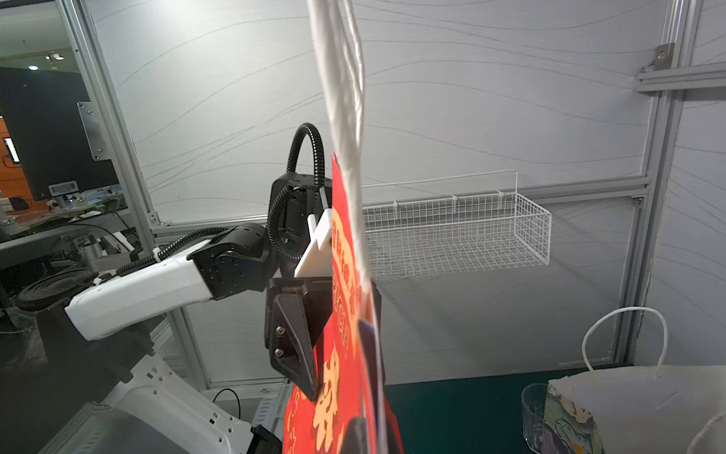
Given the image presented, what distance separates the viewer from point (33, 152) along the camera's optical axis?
0.679 m

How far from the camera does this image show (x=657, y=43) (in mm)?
611

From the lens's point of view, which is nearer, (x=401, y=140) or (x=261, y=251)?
(x=261, y=251)

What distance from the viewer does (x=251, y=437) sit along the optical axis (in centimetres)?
48.9

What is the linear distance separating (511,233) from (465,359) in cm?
30.8

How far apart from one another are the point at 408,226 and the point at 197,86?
47.5cm

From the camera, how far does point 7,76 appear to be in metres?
0.644

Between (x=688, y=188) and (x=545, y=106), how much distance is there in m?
0.286

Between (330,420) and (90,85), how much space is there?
0.755 meters

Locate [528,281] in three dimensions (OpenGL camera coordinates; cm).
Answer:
(37.0, -11.4, -73.6)

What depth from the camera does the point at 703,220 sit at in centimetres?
57.7

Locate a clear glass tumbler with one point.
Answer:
(532, 420)

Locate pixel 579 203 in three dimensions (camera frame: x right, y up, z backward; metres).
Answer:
(0.447, 0.043, -0.690)

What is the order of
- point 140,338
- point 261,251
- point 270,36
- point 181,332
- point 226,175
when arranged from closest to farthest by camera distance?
1. point 261,251
2. point 140,338
3. point 270,36
4. point 226,175
5. point 181,332

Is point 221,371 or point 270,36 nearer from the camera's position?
point 270,36

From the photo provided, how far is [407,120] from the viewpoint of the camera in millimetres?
653

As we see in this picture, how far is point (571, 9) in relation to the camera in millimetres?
600

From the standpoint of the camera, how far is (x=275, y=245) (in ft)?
1.126
